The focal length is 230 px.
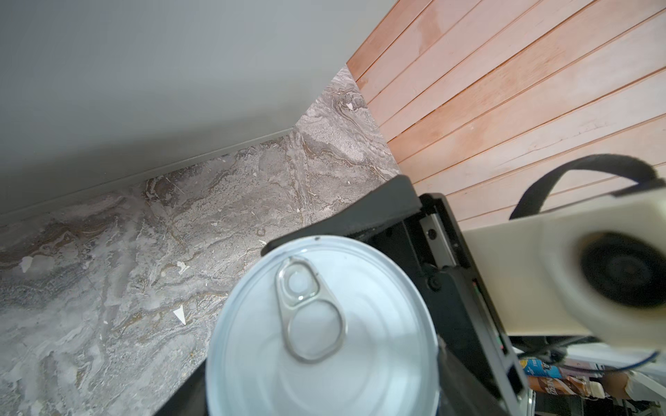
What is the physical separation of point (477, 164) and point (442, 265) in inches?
22.13

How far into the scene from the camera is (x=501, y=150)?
1.756 feet

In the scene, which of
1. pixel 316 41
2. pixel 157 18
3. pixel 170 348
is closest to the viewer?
pixel 157 18

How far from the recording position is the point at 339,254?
0.085m

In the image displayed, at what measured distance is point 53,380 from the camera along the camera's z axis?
0.647 ft

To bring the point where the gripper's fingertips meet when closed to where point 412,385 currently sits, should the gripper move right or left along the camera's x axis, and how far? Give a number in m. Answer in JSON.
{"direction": "right", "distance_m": 0.030}

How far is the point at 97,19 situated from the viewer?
0.355ft

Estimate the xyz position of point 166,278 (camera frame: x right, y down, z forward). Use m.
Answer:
(-0.178, 0.067, 0.261)

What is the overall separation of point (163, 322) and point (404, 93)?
65.8cm

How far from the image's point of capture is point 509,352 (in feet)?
0.367

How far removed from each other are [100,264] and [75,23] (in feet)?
0.696

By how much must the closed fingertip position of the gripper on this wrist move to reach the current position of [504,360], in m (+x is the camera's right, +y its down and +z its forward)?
(0.084, 0.013, 0.014)

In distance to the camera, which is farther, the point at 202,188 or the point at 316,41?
the point at 202,188

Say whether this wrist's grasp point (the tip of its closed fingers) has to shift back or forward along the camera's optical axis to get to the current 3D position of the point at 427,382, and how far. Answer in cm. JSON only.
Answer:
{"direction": "back", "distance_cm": 1.7}

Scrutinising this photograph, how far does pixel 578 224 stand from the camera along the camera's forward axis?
74 millimetres

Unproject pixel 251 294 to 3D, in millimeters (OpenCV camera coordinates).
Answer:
(-25, 25, 79)

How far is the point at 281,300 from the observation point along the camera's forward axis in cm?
8.0

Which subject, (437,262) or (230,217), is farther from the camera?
(230,217)

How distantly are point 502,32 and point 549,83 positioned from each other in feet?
0.427

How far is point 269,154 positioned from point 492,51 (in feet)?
1.631

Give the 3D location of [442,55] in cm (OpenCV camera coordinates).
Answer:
(26.5, -33.7, 53.0)

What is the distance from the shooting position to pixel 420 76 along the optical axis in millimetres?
571

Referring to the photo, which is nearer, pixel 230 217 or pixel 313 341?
pixel 313 341

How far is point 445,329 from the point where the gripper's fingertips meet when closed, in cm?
6.3

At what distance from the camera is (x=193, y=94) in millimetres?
190

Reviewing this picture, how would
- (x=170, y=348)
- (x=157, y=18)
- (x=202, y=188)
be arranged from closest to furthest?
(x=157, y=18)
(x=170, y=348)
(x=202, y=188)

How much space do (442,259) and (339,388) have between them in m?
0.083
